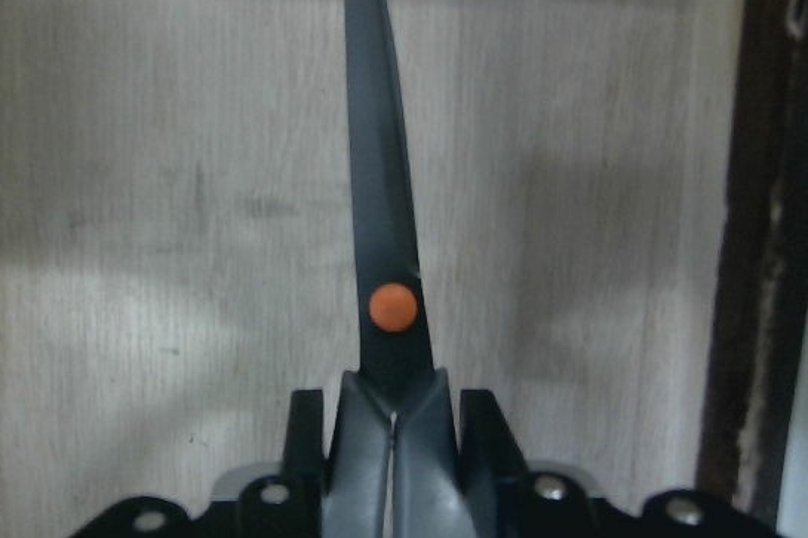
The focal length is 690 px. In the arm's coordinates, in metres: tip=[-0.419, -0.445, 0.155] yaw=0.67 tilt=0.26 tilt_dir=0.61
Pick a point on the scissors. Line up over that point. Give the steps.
Scissors: at (398, 473)
Going straight down, the gripper lands at: (390, 432)
Offset right in the picture ≈ -0.005 m
Offset up in the picture ≈ 0.000 m
Picture right, in the arm's axes = (cos(yaw), sin(yaw)) = (cos(0.67), sin(0.67)) = (0.784, 0.621)
Picture up, in the arm's axes = (-sin(yaw), cos(yaw)) = (-0.621, 0.784)
Move = offset right × picture right + offset up × picture up = -0.005 × (0.784, 0.621) + 0.000 × (-0.621, 0.784) = (-0.004, -0.003) m
New position = tip + move = (-0.419, -0.445) + (-0.004, -0.003) = (-0.423, -0.448) m
Distance to move = √((-0.004)² + (-0.003)²) = 0.005 m
Lined up already (within 0.02 m)? 0.005 < 0.02, so yes
